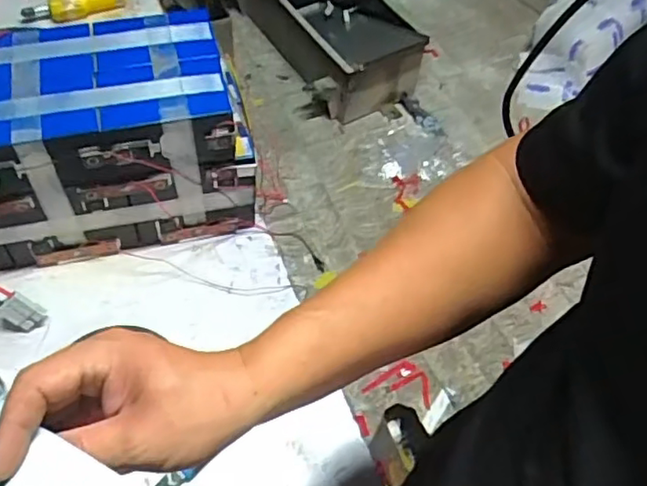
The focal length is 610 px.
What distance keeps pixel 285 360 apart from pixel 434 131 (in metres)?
1.776

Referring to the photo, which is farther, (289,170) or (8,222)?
(289,170)

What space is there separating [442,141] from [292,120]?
1.626ft

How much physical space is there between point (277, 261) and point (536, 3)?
7.092 ft

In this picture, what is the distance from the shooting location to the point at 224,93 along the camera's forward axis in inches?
28.20

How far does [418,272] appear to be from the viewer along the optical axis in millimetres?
398

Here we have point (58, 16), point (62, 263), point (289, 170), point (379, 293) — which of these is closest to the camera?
point (379, 293)

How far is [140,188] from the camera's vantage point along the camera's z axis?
74.5cm

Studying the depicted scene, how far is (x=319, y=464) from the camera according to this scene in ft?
2.284

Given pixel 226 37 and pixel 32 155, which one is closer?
pixel 32 155

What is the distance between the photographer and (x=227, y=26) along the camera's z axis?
213.2 centimetres

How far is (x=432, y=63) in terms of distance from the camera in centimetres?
225.7

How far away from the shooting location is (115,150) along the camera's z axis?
2.239 ft

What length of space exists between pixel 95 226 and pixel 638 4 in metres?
2.044

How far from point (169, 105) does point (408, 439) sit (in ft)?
3.266

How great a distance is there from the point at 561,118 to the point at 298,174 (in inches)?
63.93

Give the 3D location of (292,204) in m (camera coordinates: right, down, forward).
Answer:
(-0.099, -0.119, 1.881)

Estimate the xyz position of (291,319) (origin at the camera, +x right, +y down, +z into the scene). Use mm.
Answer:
(-21, 47, 382)

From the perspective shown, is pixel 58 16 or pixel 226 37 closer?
pixel 58 16

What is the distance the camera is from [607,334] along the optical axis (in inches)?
13.07

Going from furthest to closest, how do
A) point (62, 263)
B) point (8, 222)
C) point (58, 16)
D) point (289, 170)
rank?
point (289, 170) → point (58, 16) → point (62, 263) → point (8, 222)

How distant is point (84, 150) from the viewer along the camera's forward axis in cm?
67.2

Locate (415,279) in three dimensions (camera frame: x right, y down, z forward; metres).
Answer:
(0.058, 0.023, 0.396)
